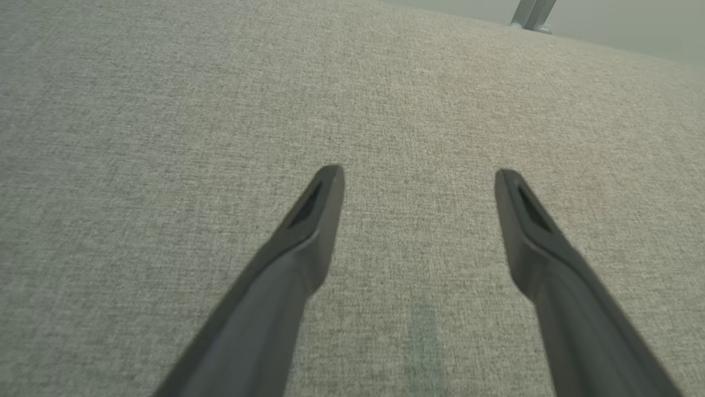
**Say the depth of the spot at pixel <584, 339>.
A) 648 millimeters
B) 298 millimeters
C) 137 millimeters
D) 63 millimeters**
D

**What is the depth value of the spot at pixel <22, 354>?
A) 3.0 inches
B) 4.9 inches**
B

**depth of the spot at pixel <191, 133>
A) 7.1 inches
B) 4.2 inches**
A

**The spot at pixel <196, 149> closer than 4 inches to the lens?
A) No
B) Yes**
A

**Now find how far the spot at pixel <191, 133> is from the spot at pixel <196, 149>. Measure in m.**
0.011 meters

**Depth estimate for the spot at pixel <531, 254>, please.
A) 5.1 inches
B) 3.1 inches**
B

